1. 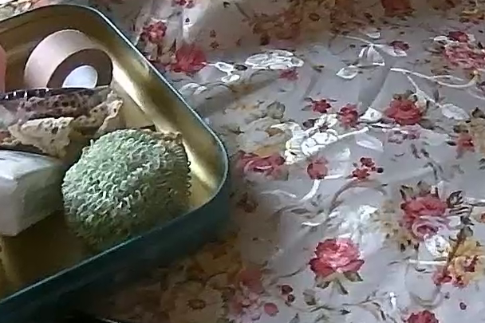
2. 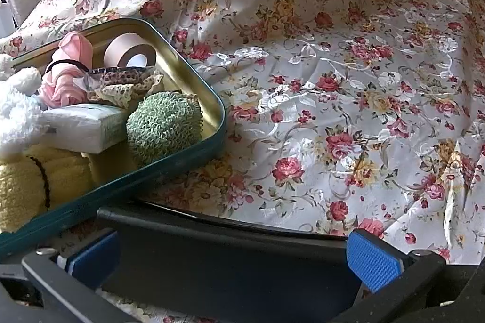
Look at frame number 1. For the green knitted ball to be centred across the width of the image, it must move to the right.
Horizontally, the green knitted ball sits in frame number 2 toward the left.
